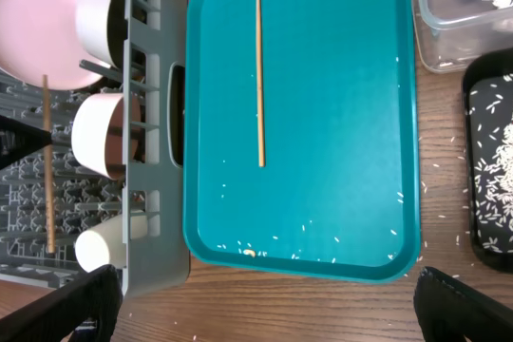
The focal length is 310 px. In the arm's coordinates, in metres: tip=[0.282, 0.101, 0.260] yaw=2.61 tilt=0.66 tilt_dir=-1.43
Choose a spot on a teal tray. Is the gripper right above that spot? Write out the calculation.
Teal tray: pixel (310, 210)
Where the gripper would land: (374, 217)
Offset right in the image ≈ -0.074 m
Offset up in the image ≈ 0.006 m
Image right, in the arm's axes = (cos(yaw), sin(yaw)) = (cos(2.61), sin(2.61)) = (-0.862, 0.507)
Image up, in the arm's axes = (-sin(yaw), cos(yaw)) = (-0.507, -0.862)
Move = offset right × image right + offset up × image up = -0.074 × (-0.862, 0.507) + 0.006 × (-0.507, -0.862) = (0.061, -0.043) m
Target = tip + move = (0.282, 0.101) + (0.061, -0.043) = (0.343, 0.058) m
Length of the move = √(0.061² + (-0.043)²) = 0.075 m
Lined up (within 0.02 m)? 0.075 ≥ 0.02, so no
